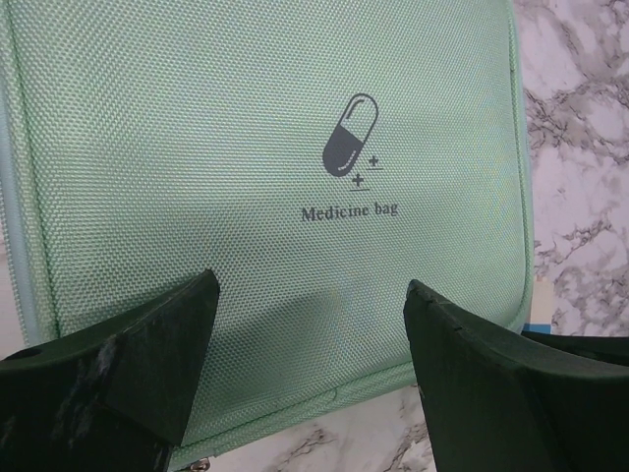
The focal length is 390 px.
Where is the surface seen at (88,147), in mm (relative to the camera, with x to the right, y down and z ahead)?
(-76, -31, 127)

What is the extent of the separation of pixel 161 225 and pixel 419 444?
28.5 cm

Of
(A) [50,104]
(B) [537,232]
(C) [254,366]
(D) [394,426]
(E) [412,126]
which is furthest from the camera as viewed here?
(B) [537,232]

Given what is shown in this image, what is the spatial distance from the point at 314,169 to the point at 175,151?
5.6 cm

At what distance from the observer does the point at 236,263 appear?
5.87 inches

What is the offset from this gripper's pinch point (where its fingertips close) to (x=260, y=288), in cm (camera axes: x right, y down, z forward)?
(-1.6, 0.0, 0.5)

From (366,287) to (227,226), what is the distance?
0.071 meters

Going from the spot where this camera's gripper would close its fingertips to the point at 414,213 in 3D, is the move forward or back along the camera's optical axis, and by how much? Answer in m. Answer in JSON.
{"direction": "forward", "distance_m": 0.041}

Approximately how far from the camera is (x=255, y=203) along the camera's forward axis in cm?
15.1

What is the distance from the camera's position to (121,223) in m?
0.132

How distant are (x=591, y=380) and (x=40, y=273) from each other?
0.465 feet

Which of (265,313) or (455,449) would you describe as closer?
(455,449)

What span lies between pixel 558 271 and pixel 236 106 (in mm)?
398

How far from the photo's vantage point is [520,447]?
6.8 centimetres

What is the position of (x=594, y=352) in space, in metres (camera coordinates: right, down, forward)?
(0.154, 0.062, 0.211)

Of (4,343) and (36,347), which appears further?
(4,343)

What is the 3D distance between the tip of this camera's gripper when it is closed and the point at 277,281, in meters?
0.013

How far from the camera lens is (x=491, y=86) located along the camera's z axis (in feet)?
0.697

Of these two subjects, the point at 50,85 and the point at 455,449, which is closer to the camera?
the point at 455,449

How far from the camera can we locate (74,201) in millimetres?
125

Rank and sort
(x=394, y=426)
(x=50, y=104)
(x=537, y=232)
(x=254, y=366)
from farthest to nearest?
1. (x=537, y=232)
2. (x=394, y=426)
3. (x=254, y=366)
4. (x=50, y=104)

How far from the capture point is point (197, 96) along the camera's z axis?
0.141m

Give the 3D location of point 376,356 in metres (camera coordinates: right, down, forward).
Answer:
(0.028, 0.055, 0.182)

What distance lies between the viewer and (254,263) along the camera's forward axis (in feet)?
0.501

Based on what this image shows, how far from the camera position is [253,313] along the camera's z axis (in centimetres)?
15.3

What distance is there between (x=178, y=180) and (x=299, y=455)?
0.215m

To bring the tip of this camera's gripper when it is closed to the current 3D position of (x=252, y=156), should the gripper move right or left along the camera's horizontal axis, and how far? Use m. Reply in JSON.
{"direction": "left", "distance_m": 0.019}
